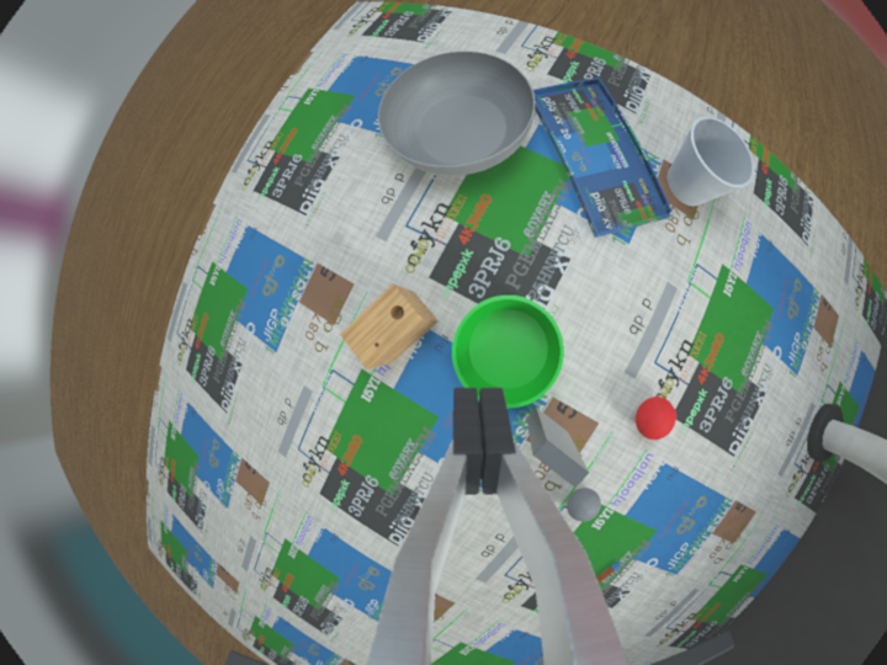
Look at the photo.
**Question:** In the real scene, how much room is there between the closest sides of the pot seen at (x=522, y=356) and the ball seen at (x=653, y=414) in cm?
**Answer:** 10.6

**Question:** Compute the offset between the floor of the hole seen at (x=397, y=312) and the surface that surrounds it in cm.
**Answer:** 2.1

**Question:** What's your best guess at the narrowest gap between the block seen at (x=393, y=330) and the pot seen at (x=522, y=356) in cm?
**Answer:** 3.0

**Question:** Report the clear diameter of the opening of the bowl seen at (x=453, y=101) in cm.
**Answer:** 17.4

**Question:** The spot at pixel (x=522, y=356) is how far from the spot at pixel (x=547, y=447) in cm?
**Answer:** 12.6

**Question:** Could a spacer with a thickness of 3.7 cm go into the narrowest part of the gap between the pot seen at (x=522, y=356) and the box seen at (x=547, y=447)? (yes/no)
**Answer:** No.

